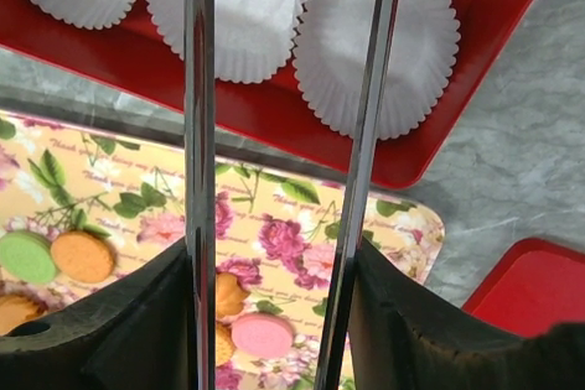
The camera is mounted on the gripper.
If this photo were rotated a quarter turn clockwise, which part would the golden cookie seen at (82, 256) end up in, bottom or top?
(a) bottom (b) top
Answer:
(b) top
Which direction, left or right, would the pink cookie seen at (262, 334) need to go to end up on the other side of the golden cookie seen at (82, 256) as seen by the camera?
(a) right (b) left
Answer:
(b) left
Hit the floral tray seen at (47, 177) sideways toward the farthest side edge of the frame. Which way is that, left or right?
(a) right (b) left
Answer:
(a) right
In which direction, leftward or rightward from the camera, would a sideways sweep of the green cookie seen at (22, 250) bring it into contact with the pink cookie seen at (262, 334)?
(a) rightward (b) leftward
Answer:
(a) rightward
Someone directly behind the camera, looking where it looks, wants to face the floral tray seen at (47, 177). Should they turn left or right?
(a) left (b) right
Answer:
(a) left
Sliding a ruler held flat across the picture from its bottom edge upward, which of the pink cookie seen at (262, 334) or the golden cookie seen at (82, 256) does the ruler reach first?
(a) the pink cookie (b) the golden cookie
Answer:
(a) the pink cookie
